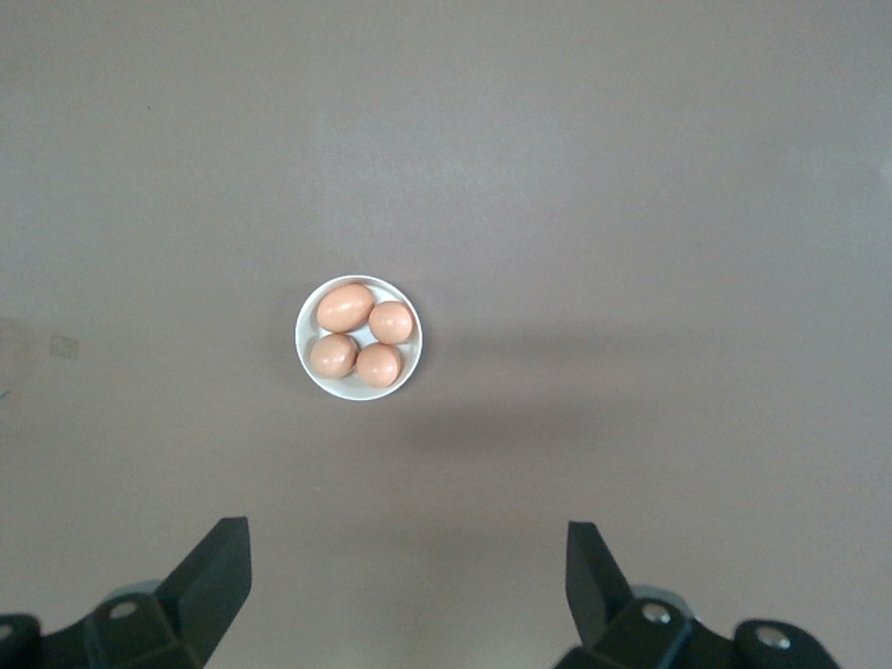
the bowl width across - 4.8 inches.
the egg located at [344, 307] breadth - 2.3 inches.
estimated depth of the egg located at [344, 307] - 20.0 inches.
depth to the bowl - 20.7 inches.
